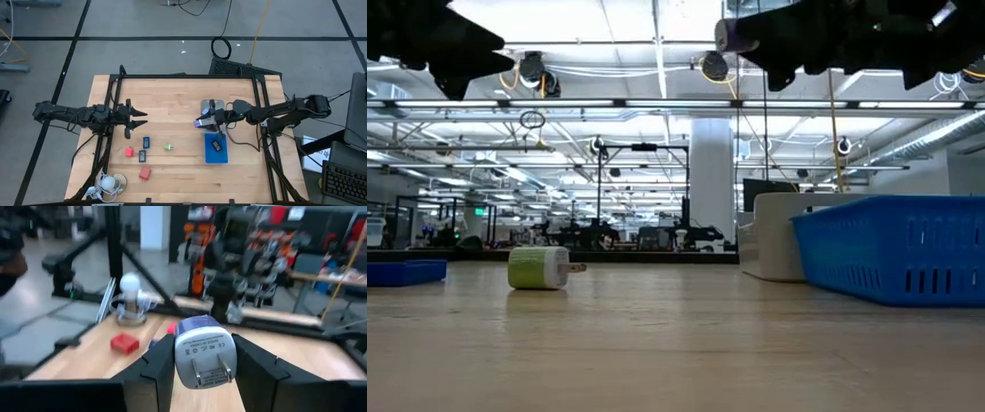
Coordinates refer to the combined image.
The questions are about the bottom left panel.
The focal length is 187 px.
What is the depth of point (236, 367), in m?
0.09
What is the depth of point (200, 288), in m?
2.67
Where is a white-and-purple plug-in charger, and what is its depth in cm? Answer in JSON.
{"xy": [201, 346], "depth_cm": 8.7}
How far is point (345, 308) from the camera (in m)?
2.80
